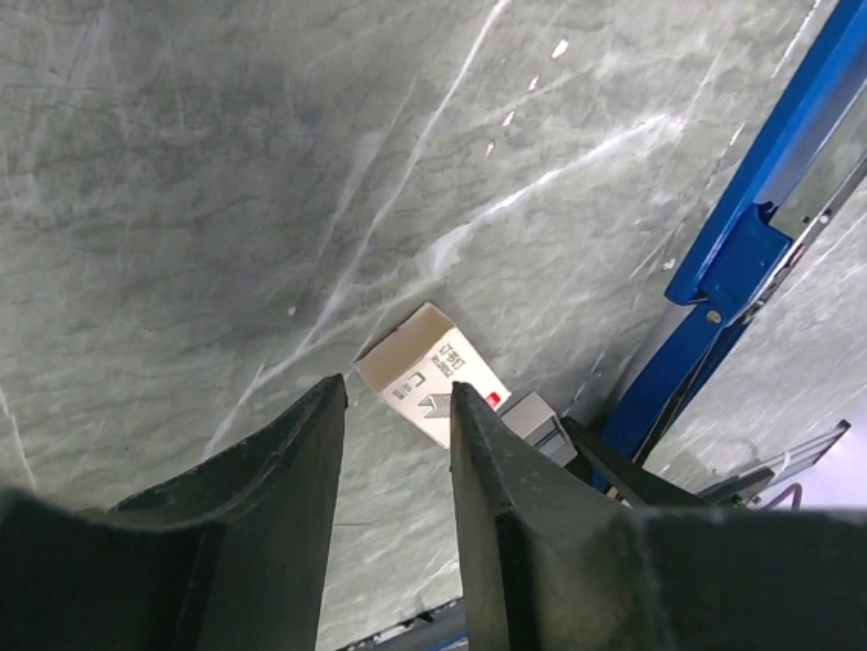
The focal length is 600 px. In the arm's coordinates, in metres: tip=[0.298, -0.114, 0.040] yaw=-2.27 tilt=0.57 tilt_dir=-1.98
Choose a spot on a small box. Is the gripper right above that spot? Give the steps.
Small box: pixel (414, 366)
Going straight down, the gripper lands at: (341, 318)
Error right in the picture ≈ 0.015 m
Error up in the picture ≈ -0.015 m
Picture right, in the arm's axes = (cos(yaw), sin(yaw)) = (cos(-2.27), sin(-2.27)) = (-0.644, -0.765)
Picture up, in the arm's axes = (-sin(yaw), cos(yaw)) = (0.765, -0.644)
Move = error right × picture right + error up × picture up = 0.015 × (-0.644, -0.765) + (-0.015) × (0.765, -0.644) = (-0.021, -0.002) m
Goal = tip + move = (0.298, -0.114) + (-0.021, -0.002) = (0.277, -0.116) m
Distance to move = √((-0.021)² + (-0.002)²) = 0.021 m
Lined up (within 0.02 m)? 0.021 ≥ 0.02, so no
